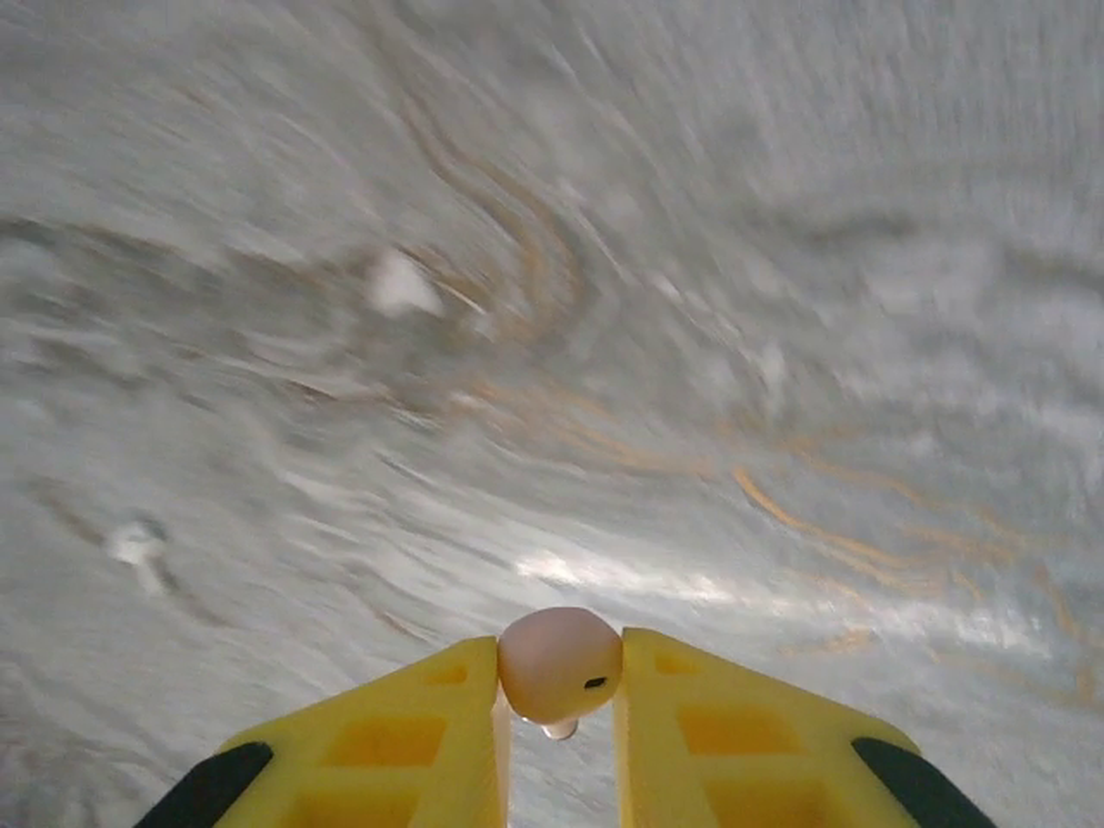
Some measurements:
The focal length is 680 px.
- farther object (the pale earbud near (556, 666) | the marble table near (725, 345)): the marble table
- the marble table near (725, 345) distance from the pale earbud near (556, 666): 0.10m
